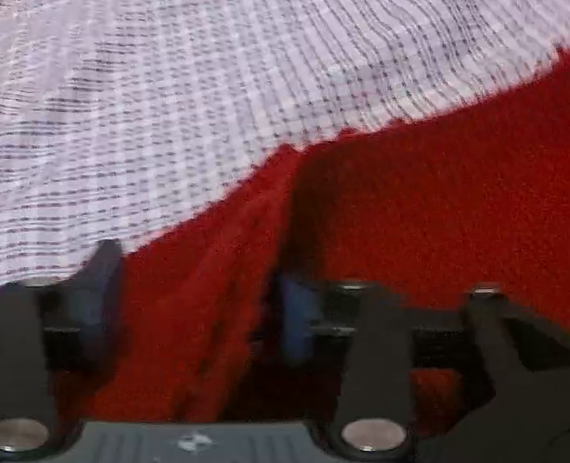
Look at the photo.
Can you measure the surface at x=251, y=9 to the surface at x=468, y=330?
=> 25.5 cm
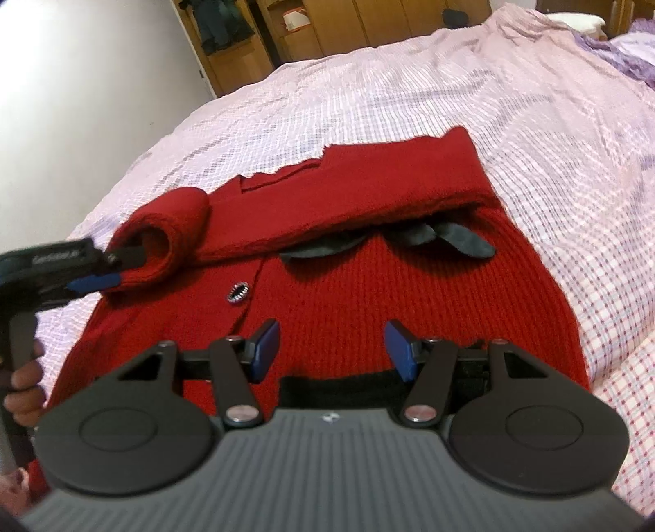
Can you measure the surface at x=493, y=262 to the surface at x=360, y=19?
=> 278.2 cm
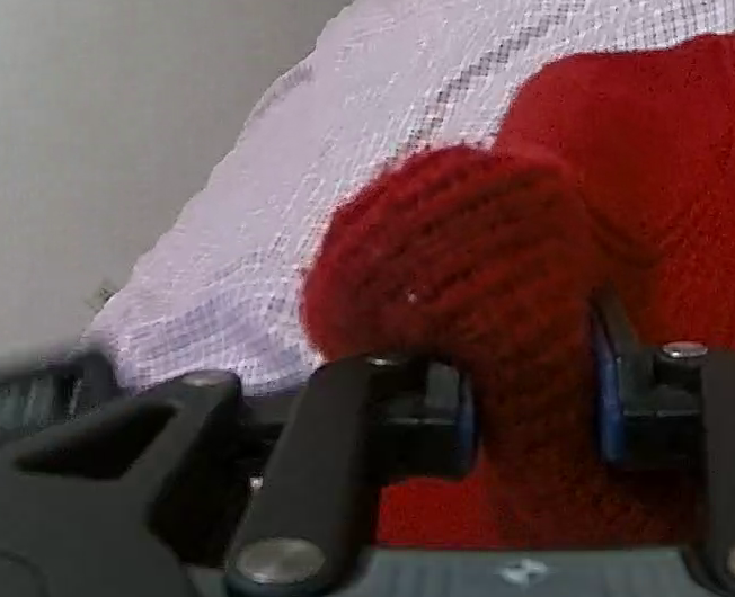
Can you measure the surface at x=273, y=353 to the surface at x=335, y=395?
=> 39.9 cm
